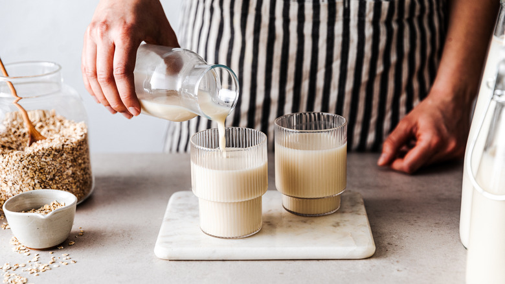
The small ceramic bowl at pixel (40,222) has a width of 6.4 centimetres.
The object referred to as the white marble slab is roughly 20.6 centimetres long.
The glass of oat milk at pixel (230,180) sits 73.9 centimetres from the camera.
The estimate for the length of the glass of oat milk at pixel (230,180) is 10.5 centimetres.
The glass of oat milk at pixel (230,180) is roughly 7.4 centimetres across.
The range from the camera to the white marble slab is 77.0 centimetres.
